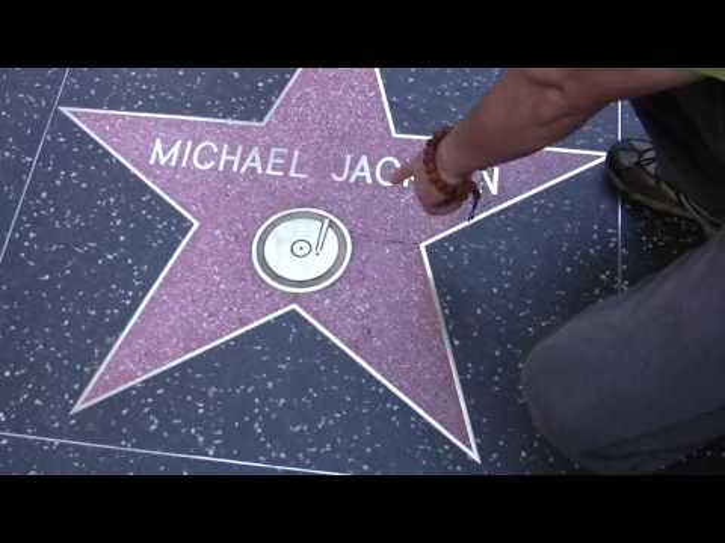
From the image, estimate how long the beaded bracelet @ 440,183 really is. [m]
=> Approximately 0.1m.
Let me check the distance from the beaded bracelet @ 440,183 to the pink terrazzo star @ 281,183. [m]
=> Somewhere around 0.3m.
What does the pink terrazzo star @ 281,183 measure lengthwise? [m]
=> 0.7m, roughly.
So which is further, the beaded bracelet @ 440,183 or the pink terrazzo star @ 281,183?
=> I think the pink terrazzo star.
